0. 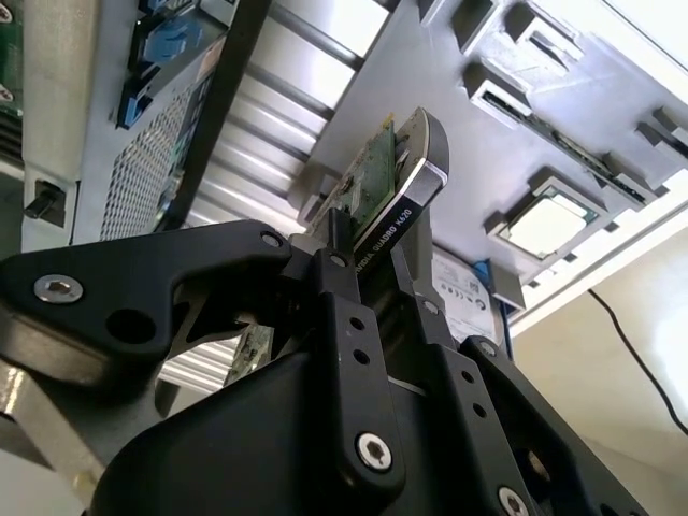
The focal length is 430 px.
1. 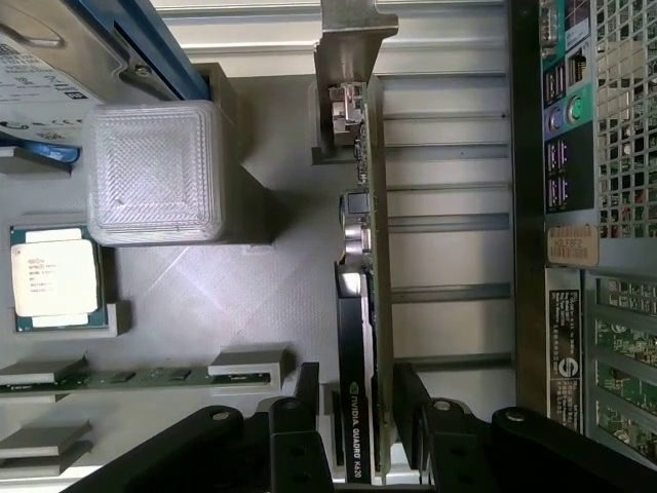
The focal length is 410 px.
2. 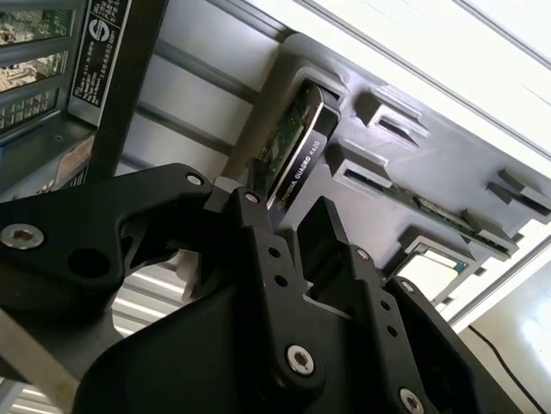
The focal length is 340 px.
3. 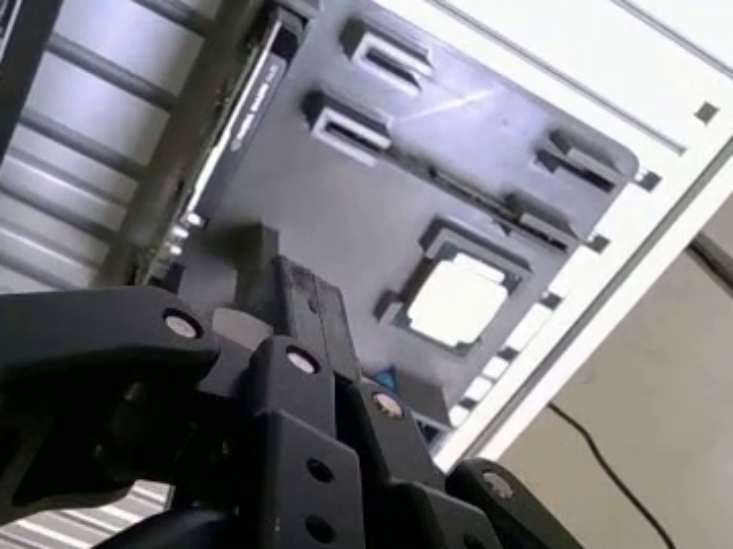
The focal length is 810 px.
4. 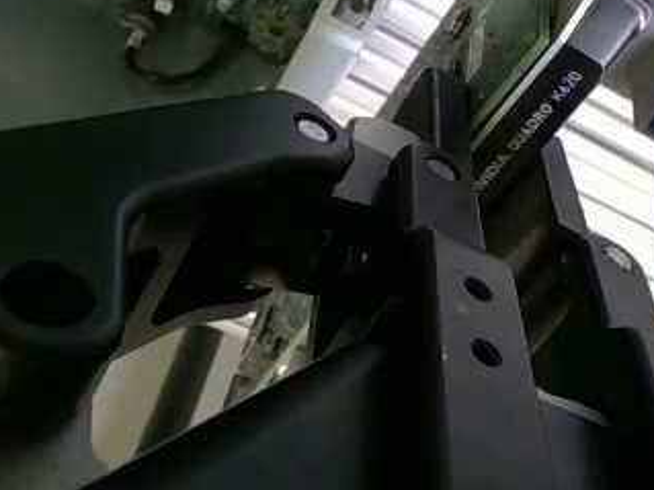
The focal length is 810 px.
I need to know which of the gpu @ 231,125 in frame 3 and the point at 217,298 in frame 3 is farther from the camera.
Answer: point at 217,298 in frame 3
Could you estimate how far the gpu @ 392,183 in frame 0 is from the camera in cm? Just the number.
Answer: 13.0
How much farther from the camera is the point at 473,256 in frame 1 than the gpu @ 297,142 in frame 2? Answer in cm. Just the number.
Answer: 7.8
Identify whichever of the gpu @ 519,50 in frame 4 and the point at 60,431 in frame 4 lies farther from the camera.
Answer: gpu @ 519,50 in frame 4
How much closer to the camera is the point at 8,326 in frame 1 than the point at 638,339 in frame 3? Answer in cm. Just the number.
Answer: 129.6
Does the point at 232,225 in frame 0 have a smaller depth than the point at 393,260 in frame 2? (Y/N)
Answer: Y
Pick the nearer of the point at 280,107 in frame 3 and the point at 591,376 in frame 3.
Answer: point at 280,107 in frame 3
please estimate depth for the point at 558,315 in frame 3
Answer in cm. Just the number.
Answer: 46.7
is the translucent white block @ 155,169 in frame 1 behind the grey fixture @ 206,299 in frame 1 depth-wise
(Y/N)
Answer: N
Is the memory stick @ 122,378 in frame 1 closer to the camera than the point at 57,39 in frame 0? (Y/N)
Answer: N
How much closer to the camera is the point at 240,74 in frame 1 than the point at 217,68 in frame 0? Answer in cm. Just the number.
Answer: 3.4
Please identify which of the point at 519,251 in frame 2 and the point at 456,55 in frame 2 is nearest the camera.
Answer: point at 456,55 in frame 2
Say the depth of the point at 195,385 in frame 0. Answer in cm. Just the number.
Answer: 57.3
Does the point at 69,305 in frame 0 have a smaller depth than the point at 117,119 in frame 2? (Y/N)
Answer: Y
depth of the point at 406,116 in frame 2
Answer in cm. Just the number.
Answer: 19.5
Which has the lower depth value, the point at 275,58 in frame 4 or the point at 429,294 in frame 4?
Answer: point at 429,294 in frame 4
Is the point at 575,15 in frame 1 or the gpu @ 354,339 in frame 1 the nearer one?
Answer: gpu @ 354,339 in frame 1
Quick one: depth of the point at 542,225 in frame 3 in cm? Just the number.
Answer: 40.5
